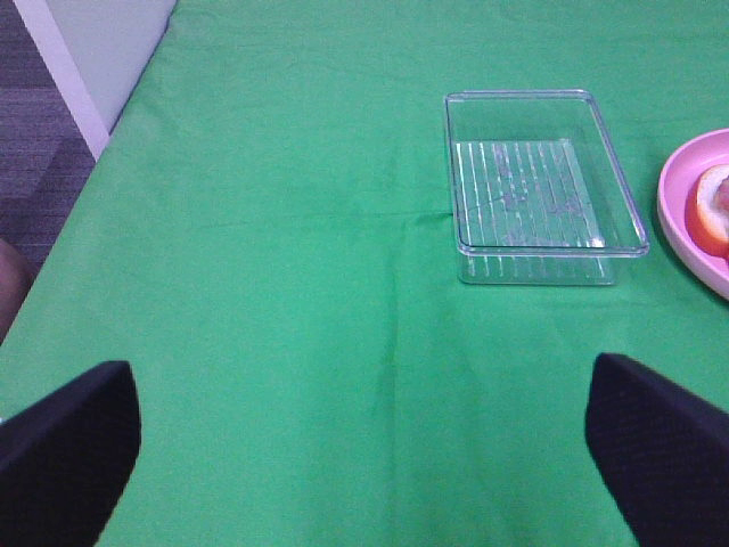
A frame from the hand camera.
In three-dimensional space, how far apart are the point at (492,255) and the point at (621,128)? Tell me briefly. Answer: I get 25.0 cm.
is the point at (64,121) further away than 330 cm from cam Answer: No
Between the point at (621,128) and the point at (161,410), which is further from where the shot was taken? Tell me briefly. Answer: That would be the point at (621,128).
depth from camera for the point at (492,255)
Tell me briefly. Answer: About 40.6 cm from the camera.
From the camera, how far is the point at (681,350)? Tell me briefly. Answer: The point at (681,350) sits about 39.9 cm away.
